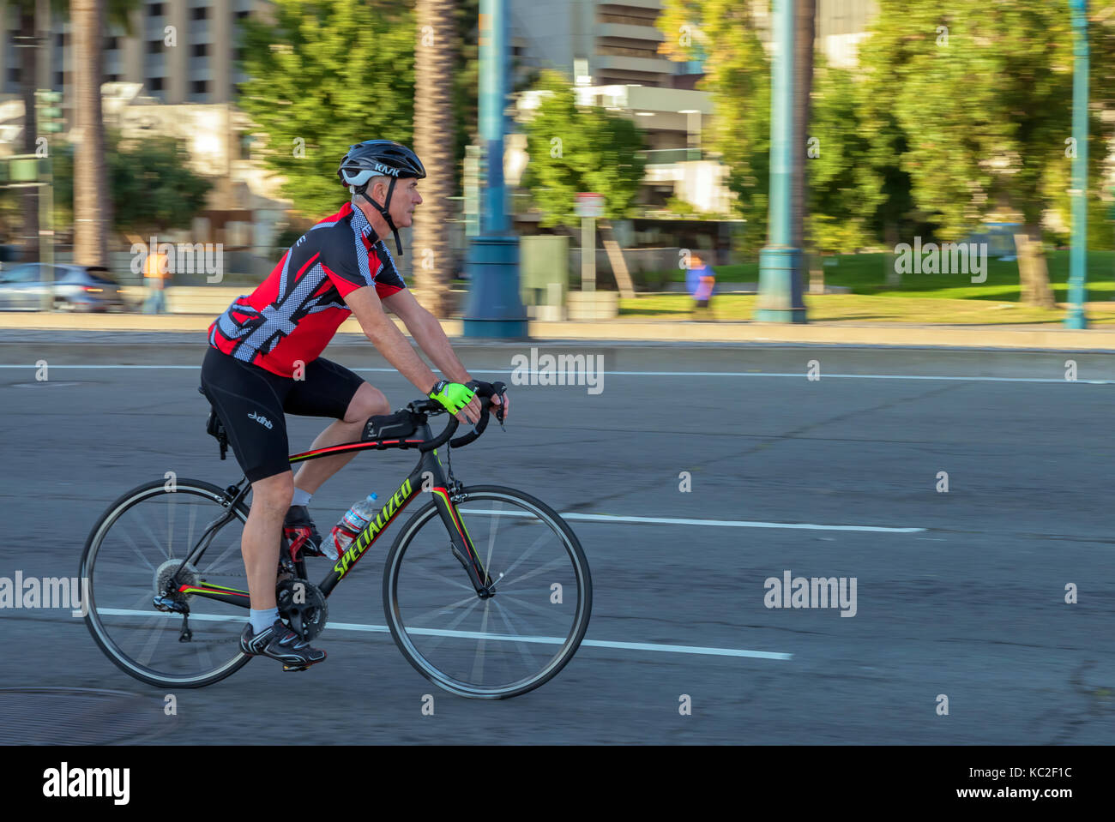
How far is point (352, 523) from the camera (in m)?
5.11
